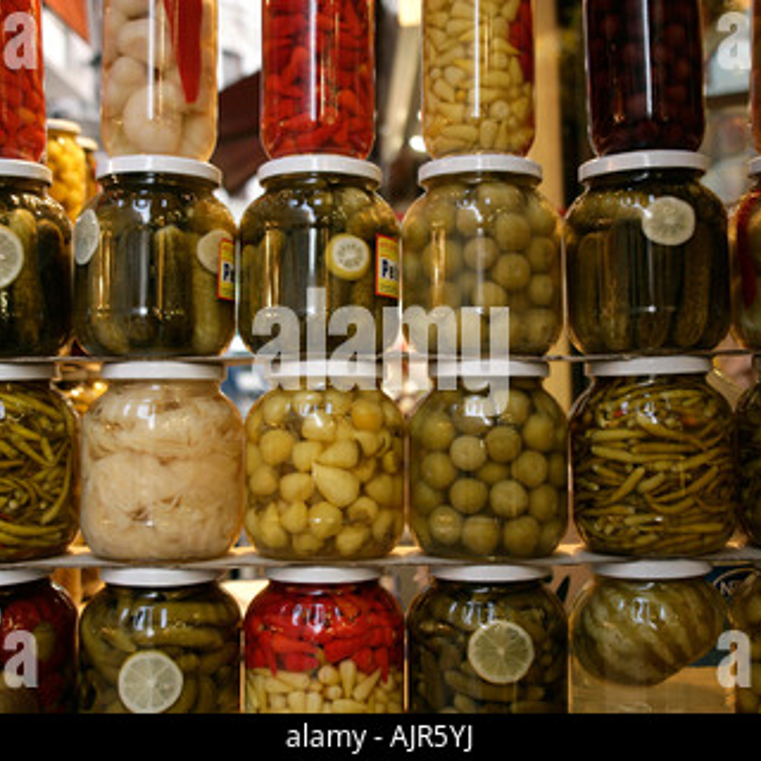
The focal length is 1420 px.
Would a ruler show the glass jar seen at (155, 262) as wider than 6.2 centimetres? True or false?
True
how wide is the jar of cauliflower seen at (160, 464), more than 5 centimetres? True or false?
True
Would a 7 centimetres slot accommodate the lemon slice seen at (148, 681) widthwise? True or false?
True
